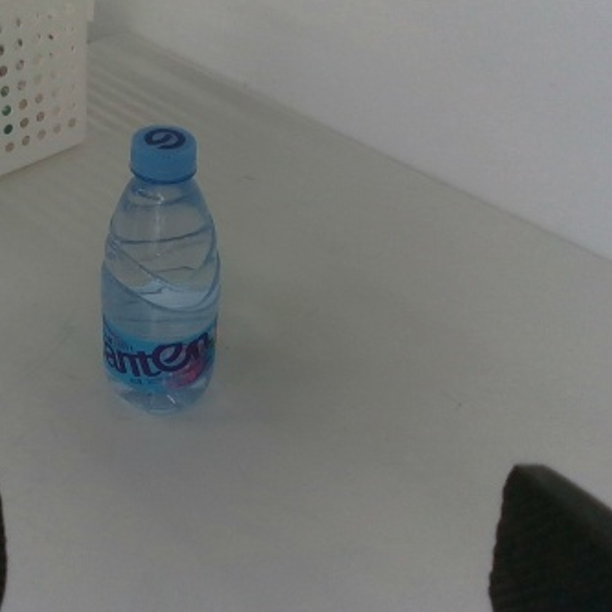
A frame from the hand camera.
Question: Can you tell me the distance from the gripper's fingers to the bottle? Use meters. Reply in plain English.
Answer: 0.30 meters from the fingertips.

